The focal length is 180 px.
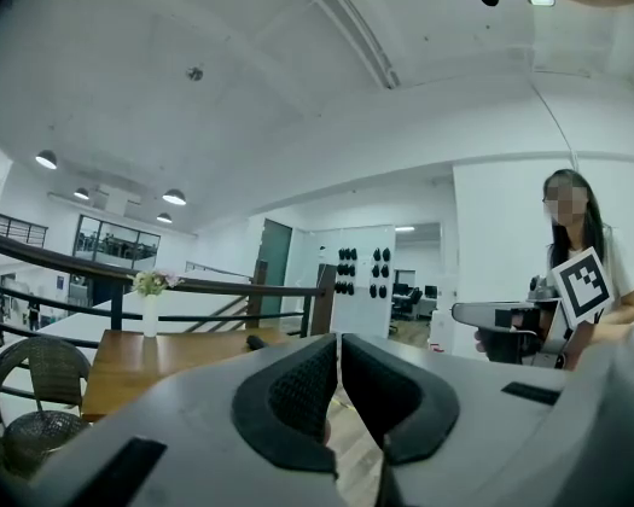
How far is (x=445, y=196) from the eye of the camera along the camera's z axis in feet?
9.08

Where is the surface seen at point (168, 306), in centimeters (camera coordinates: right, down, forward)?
(-184.4, 65.8, 192.0)

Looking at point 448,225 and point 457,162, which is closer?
point 457,162

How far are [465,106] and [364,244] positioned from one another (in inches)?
116.78

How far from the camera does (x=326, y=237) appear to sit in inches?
176.08

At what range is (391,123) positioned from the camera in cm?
154.4

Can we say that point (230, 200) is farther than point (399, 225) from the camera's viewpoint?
Yes

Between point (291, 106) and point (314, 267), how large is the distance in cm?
343.2

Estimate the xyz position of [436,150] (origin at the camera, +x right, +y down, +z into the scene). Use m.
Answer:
(1.000, -0.878, 1.218)

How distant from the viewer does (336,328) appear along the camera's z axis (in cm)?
382.0

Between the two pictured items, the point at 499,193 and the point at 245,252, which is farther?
the point at 245,252

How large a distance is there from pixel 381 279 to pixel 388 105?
2.84 metres

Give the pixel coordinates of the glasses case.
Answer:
[256, 342]

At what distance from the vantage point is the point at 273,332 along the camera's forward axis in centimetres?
116.5

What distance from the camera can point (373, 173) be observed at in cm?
160.8

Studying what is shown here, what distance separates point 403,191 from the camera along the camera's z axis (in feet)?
10.89

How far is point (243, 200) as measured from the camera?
134.43 inches

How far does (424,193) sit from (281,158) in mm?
2690
